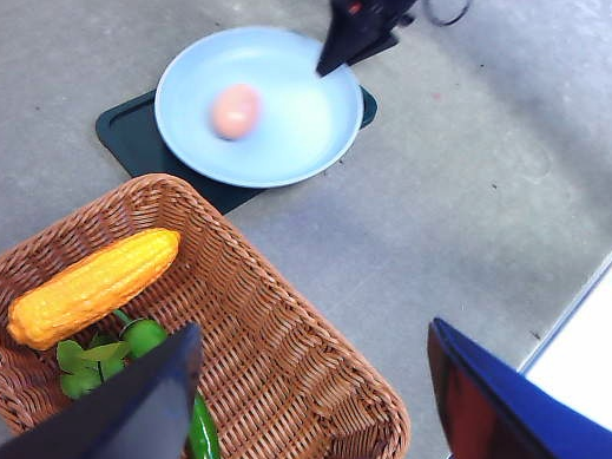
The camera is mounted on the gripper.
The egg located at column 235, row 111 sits 22 in from the camera.
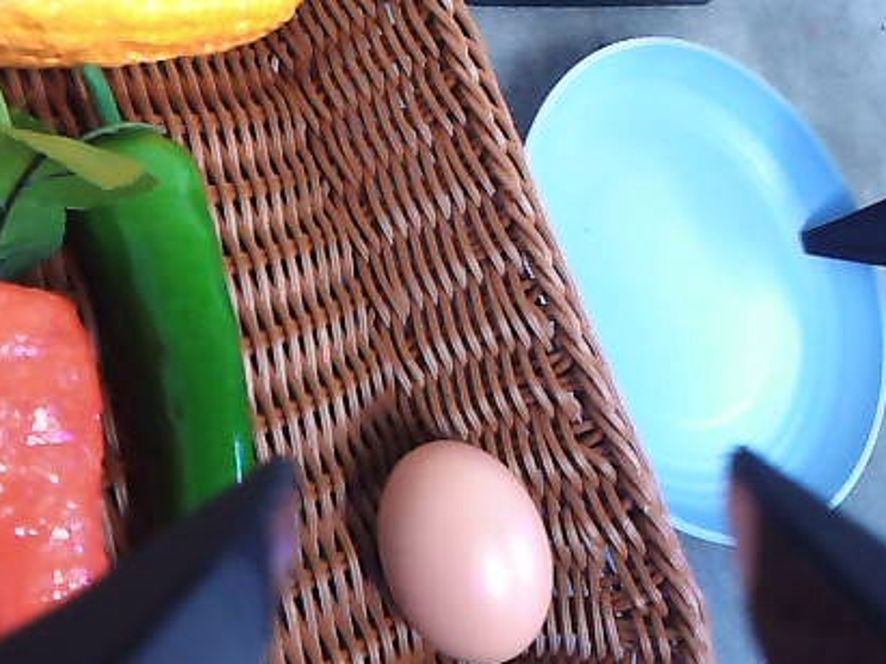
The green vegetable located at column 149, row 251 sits 9 in from the camera.
